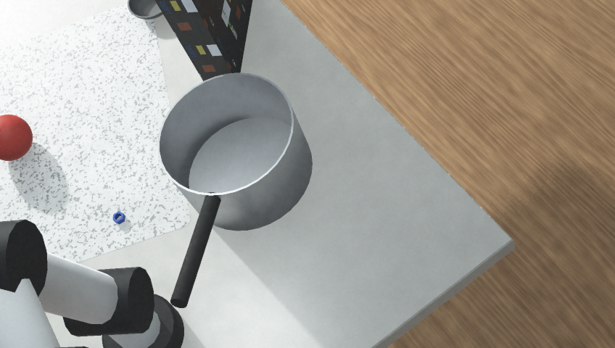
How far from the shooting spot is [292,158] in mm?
1428

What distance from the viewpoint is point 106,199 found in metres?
1.581

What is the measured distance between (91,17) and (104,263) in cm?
48.0

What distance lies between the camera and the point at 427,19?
2451mm

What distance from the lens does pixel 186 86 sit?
65.00 inches

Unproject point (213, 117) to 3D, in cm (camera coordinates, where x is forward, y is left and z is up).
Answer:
(156.0, 14.2, 8.6)

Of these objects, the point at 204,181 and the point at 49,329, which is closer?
the point at 49,329

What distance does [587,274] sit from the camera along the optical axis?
2.041 meters

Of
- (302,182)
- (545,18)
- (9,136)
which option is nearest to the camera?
(302,182)

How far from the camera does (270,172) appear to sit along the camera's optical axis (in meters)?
1.395

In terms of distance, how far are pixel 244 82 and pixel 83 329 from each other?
427 millimetres

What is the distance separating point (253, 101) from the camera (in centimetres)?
154.2

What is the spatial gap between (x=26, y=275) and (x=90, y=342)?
437 mm

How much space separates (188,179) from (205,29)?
0.226m

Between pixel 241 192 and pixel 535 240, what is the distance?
35.69 inches

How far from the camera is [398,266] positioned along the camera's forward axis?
1402 millimetres

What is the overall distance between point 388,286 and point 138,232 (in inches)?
15.50

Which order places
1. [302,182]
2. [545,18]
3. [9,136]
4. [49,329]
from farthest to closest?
[545,18] > [9,136] > [302,182] > [49,329]

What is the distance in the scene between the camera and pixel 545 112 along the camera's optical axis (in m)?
2.245

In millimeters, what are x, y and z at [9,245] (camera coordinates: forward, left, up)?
(1024, 295, -71)

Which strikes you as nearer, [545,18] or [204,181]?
[204,181]

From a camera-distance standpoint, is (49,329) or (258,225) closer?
(49,329)

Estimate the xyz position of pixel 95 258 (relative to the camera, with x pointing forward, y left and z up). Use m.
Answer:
(1.534, 0.314, -0.125)
